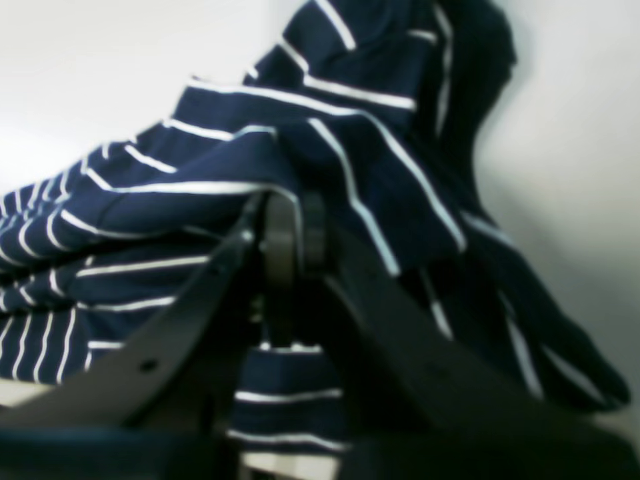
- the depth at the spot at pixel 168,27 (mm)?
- 253 millimeters
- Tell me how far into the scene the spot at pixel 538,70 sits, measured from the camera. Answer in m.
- 0.171 meters
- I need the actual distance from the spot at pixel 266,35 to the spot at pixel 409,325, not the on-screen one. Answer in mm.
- 214 millimeters
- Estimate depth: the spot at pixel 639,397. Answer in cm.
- 14.9 centimeters
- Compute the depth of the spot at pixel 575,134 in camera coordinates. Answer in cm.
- 16.4 centimeters
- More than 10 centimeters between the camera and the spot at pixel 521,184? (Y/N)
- Y
